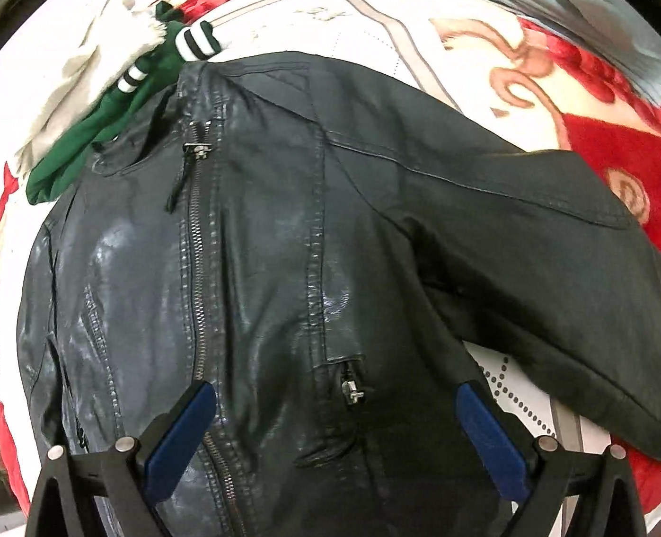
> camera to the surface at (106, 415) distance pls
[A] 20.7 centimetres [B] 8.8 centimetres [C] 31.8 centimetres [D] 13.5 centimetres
A
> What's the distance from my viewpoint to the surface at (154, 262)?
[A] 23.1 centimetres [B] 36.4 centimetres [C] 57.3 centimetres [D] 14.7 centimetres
A
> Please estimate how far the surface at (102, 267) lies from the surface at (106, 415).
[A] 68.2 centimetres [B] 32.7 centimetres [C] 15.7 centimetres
C
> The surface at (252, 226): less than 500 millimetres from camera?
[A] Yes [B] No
A
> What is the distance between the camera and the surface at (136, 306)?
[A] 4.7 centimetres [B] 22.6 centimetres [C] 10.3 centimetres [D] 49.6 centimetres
B
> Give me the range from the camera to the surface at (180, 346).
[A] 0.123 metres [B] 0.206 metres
B
